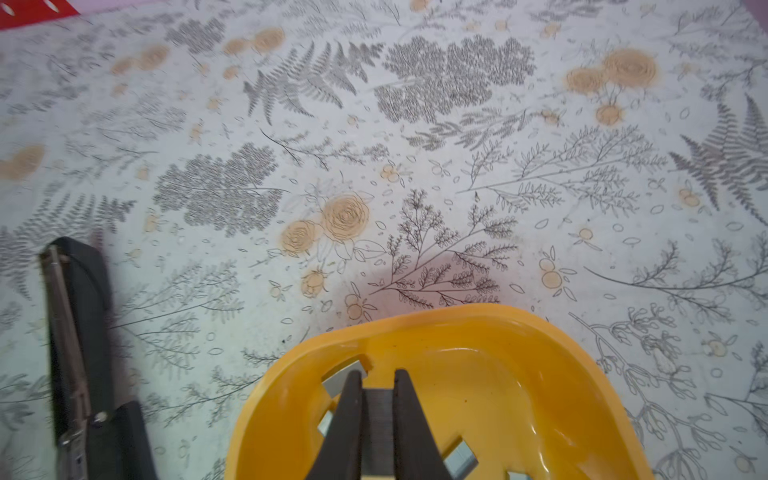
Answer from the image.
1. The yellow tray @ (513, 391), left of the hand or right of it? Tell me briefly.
Right for the yellow tray @ (513, 391).
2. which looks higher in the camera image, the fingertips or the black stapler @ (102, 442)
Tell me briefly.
In the camera image, the fingertips appear higher than the black stapler @ (102, 442).
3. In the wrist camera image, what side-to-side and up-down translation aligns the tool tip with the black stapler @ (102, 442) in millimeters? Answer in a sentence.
It needs 168 millimeters left and 94 millimeters down.
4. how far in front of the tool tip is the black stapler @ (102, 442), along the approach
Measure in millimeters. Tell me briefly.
33 millimeters.
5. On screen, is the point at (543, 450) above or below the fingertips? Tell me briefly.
The point at (543, 450) appears below the fingertips in the photo.
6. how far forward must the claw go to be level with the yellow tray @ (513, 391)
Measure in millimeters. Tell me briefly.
About 41 millimeters, forward only.
